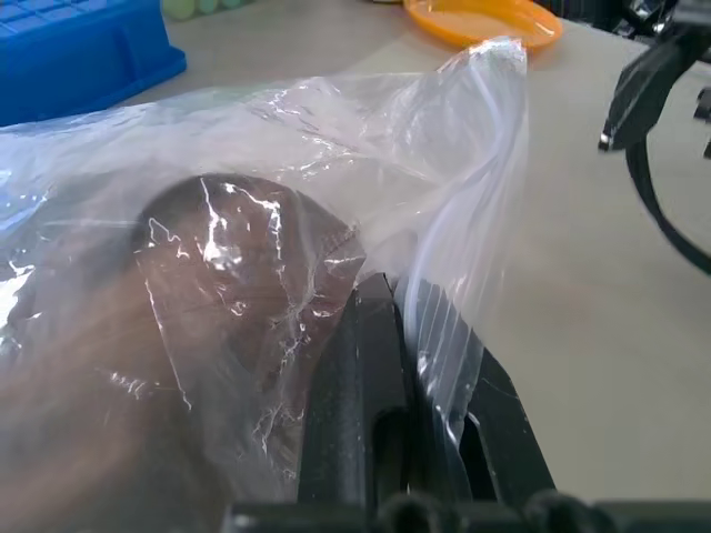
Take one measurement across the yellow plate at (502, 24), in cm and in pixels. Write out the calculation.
True size ≈ 16.5 cm
Opposite edges: (419, 24), (561, 24)
Size in pixels = 561 − 419 = 142 px
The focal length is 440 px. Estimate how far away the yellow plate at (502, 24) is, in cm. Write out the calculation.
Distance = focal length × true size / size in pixels = 440 × 16.5 / 142 = 51.1 cm
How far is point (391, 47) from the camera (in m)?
0.461
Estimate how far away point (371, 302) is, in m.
0.076
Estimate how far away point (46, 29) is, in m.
0.283
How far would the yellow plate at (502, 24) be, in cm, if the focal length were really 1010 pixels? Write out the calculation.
Distance = focal length × true size / size in pixels = 1010 × 16.5 / 142 = 117.4 cm
